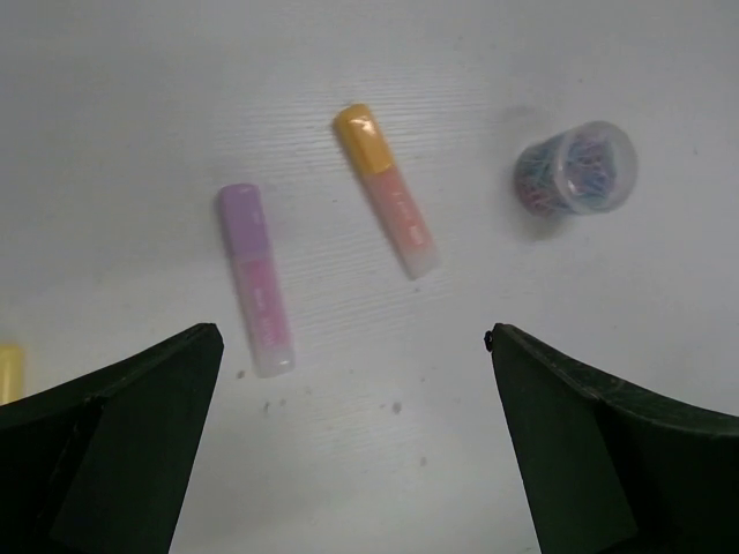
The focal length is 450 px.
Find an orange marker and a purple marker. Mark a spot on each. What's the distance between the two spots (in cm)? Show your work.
Orange marker: pixel (358, 127), depth: about 27.9 cm
Purple marker: pixel (245, 227), depth: about 26.9 cm
Gap across the image: about 9.2 cm
Depth gap = 27.9 - 26.9 = 1.0 cm
Distance = sqrt(gap across the image^2 + depth gap^2) = sqrt(9.2^2 + 1.0^2) = 9.3 cm
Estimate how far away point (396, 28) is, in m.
0.30
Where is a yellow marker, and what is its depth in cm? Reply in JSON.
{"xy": [12, 354], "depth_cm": 24.5}
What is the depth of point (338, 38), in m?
0.29
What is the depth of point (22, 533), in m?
0.07
